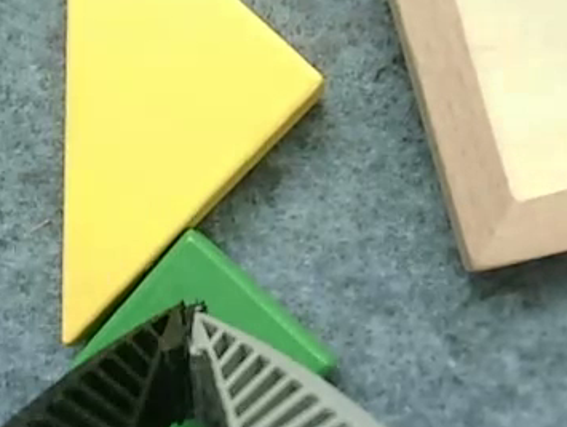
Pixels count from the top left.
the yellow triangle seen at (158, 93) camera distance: 13.7 centimeters
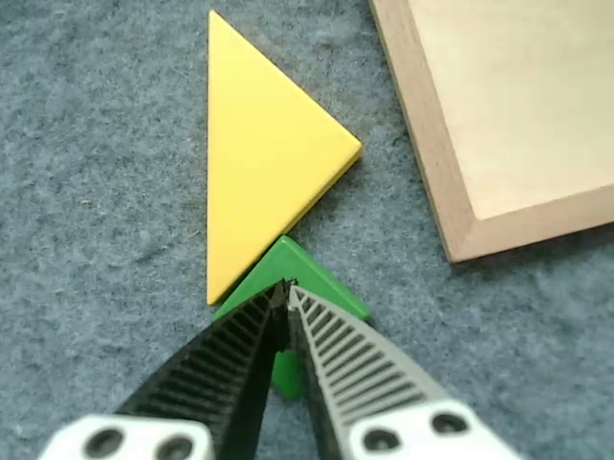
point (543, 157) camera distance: 12.9 centimeters
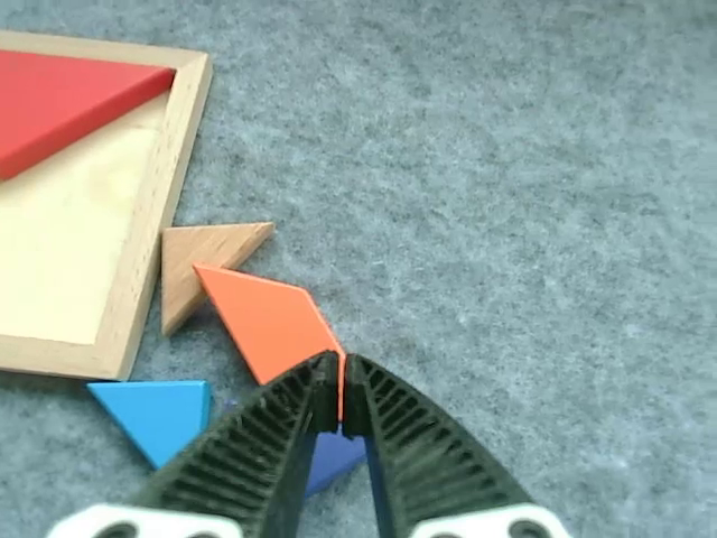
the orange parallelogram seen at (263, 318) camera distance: 14.7 centimeters
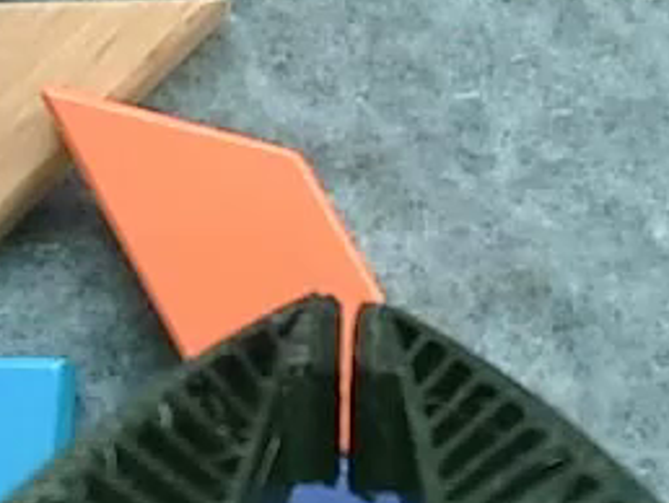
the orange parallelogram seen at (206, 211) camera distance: 15.0 centimeters
